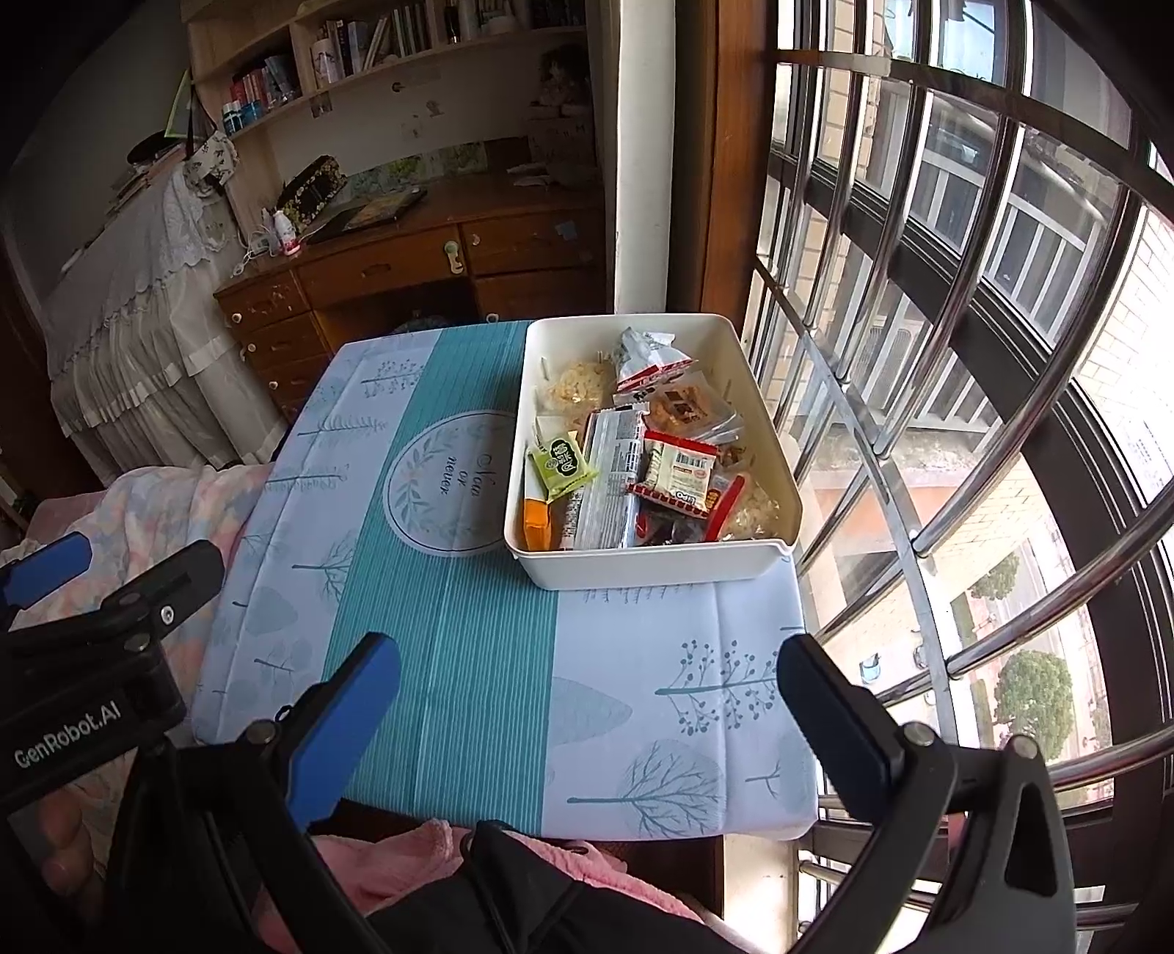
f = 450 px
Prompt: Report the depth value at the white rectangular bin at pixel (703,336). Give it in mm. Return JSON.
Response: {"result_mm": 526}

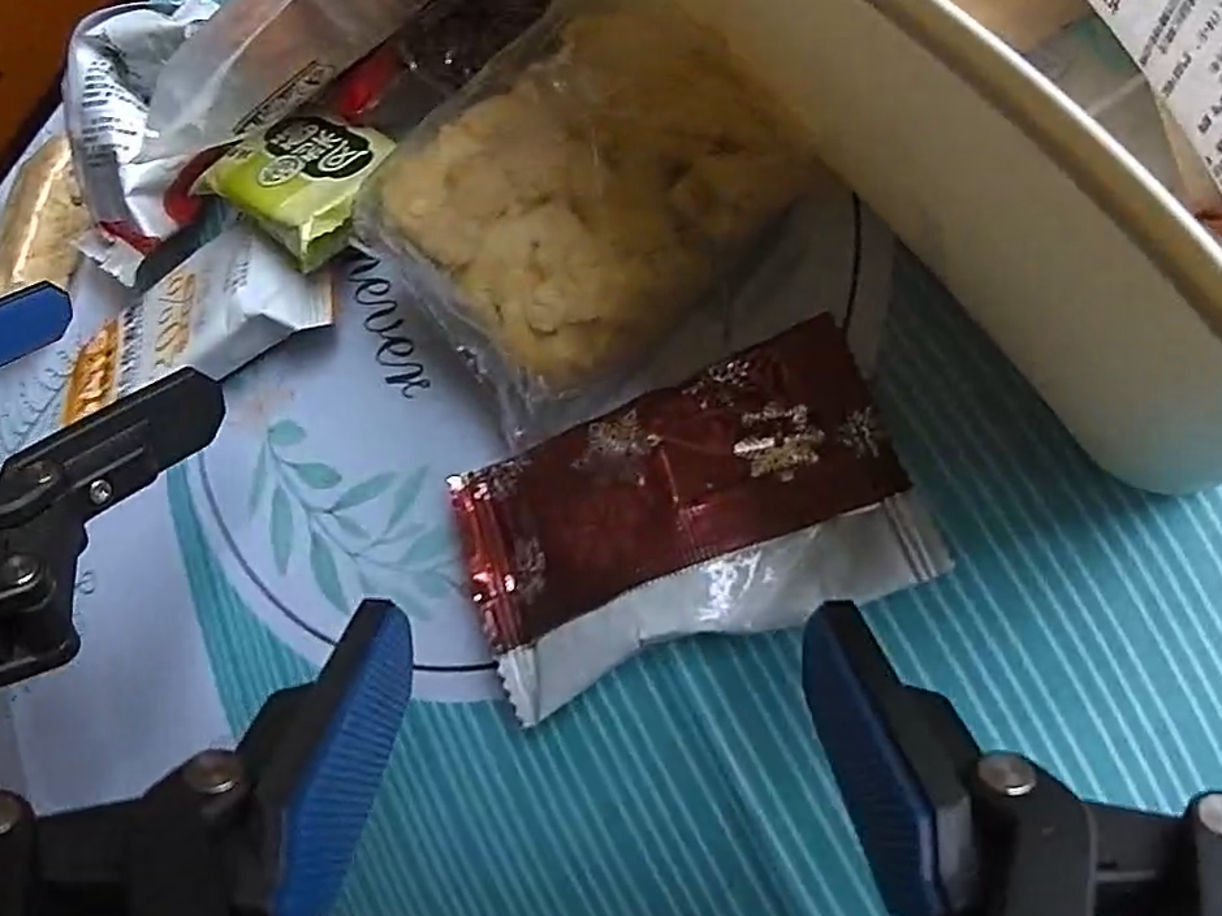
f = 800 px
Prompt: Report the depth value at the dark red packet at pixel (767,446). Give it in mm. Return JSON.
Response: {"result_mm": 144}

